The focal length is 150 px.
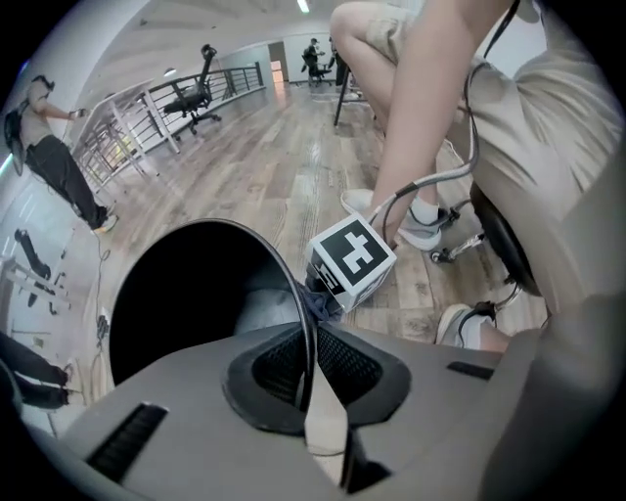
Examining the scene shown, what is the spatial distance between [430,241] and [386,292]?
195mm

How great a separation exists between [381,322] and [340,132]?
3.306ft

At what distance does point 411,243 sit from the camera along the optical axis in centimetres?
37.3

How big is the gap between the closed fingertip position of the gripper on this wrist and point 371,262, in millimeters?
68

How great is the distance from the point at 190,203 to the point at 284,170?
0.45m

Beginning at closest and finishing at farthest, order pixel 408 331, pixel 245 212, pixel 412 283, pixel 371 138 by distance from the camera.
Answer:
pixel 408 331, pixel 412 283, pixel 245 212, pixel 371 138

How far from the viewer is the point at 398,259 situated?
1.183 ft

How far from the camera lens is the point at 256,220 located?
44.8 cm

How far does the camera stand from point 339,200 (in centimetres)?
47.4

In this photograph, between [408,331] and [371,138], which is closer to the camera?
[408,331]

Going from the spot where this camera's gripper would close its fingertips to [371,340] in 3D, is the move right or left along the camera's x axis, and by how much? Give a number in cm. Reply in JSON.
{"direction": "right", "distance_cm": 2.4}

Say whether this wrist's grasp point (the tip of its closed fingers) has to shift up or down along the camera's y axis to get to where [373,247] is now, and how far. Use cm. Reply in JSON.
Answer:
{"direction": "up", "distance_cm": 5.6}

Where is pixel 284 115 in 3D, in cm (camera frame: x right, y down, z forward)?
(-27.1, -122.1, 105.5)

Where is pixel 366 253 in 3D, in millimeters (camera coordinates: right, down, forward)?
(52, 4, 141)

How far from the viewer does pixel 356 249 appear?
143 millimetres

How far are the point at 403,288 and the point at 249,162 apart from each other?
81.9 centimetres

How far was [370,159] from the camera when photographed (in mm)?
595

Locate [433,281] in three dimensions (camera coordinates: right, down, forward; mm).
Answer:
(317, 84, 323)

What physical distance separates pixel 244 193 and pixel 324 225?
0.35 metres

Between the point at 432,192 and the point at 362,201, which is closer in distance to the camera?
the point at 432,192

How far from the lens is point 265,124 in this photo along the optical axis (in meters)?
0.95

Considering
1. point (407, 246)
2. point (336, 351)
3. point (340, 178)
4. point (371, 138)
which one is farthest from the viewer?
point (371, 138)

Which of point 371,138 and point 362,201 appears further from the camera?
point 371,138

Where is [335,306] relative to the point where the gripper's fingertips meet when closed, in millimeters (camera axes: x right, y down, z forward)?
(32, 51, 148)

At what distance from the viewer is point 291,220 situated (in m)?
0.44

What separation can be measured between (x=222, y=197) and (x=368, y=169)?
0.61 m

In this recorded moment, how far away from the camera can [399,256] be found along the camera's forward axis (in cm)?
36.4
